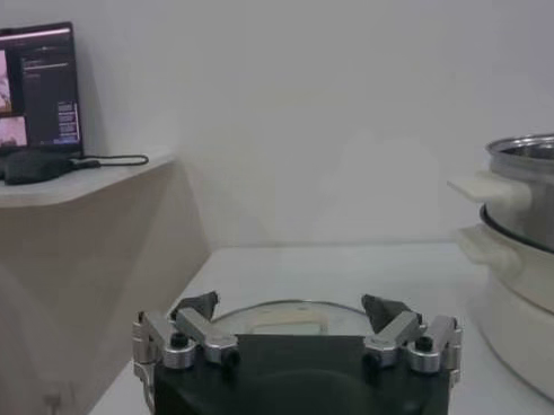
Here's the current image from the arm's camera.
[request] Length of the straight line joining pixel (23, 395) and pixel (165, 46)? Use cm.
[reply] Roughly 95.9 cm in a straight line.
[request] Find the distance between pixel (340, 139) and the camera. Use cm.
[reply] Close to 70.3 cm.
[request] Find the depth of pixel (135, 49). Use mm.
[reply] Maybe 714 mm.
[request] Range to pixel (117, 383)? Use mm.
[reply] Somewhere near 413 mm.
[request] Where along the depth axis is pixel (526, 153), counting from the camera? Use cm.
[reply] Pixel (526, 153) sits about 44.3 cm away.
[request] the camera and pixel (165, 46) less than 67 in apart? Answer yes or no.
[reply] Yes.
